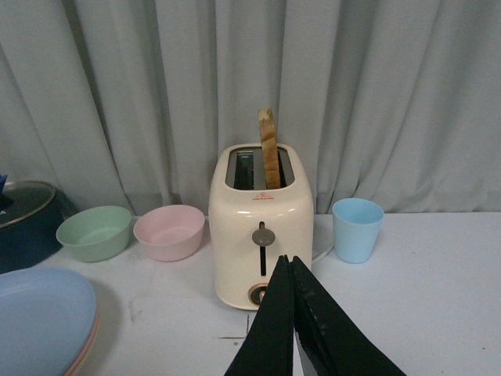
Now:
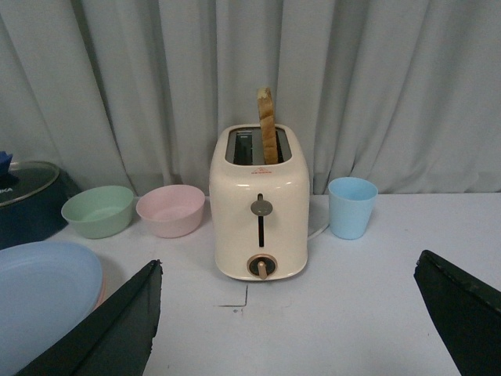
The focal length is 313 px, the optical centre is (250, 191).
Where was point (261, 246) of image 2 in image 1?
[263, 275]
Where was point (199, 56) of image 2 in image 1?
[198, 74]
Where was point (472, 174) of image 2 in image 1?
[480, 193]
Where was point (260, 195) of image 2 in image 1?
[261, 223]
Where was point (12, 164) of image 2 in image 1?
[6, 184]
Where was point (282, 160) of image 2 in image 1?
[284, 183]
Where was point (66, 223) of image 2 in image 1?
[61, 246]
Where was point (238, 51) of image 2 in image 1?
[238, 69]
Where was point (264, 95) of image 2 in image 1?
[266, 117]
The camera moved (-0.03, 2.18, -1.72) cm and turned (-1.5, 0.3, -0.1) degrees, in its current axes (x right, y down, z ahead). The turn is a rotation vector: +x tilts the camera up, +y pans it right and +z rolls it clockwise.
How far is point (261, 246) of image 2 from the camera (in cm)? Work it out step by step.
In image 1: (263, 275)
Lens distortion: small
Corrected for the turn = (263, 275) rotated by (1.5, -0.3, 0.1) degrees = (261, 266)
Disparity in y = 266 - 246 = 20 px
Pixels from centre = 266 - 191 = 75 px
Depth = (focal length · move down - pixels from centre · move ahead) / disparity = (313 · 2.18 - 75 · (-1.72)) / 20 = (682.34 - (-129)) / 20 = 811.34 / 20 = 40.6 cm
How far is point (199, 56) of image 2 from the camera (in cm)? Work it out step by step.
In image 1: (198, 74)
Lens distortion: small
Corrected for the turn = (198, 74) rotated by (1.5, -0.3, 0.1) degrees = (196, 64)
Disparity in y = 64 - 56 = 8 px, too small to triangulate
Depth ≈ 48.8 cm
